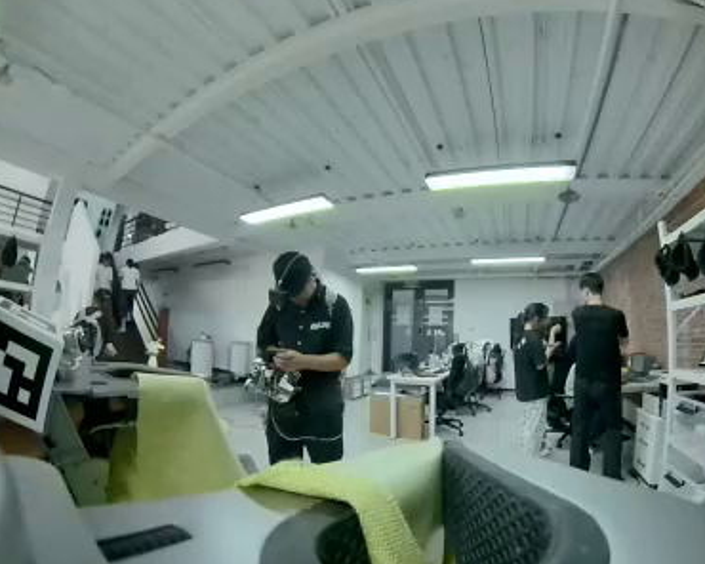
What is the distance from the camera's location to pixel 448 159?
2470 millimetres

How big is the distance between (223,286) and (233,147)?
11.946ft

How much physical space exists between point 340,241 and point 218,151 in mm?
2667

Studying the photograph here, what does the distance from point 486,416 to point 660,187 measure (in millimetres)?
3705

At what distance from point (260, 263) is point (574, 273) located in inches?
226.50

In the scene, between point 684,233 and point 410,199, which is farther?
point 410,199

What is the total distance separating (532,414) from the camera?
187.9 centimetres

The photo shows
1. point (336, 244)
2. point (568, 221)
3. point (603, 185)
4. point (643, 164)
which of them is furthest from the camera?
point (336, 244)

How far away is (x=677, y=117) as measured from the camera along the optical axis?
1084 mm

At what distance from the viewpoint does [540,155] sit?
207.8 centimetres

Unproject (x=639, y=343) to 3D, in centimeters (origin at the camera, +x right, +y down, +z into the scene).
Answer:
(333.4, 71.1, 225.7)

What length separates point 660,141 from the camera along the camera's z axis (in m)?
1.37

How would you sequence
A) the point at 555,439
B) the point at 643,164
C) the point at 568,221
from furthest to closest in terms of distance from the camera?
the point at 568,221
the point at 555,439
the point at 643,164

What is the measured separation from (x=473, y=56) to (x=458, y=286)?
3.73 m

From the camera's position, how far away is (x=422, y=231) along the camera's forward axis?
4.33m

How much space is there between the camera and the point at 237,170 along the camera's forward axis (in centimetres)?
311.8

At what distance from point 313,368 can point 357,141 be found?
2.00 metres

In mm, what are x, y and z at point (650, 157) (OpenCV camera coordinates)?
(2491, -1221, 1561)

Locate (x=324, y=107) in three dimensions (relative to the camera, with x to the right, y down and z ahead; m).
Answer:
(-0.267, -1.313, 2.113)

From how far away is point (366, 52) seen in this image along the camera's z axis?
1565mm

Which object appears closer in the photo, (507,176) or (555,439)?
(507,176)

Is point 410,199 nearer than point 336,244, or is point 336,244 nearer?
point 410,199

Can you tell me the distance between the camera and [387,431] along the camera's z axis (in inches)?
124.63
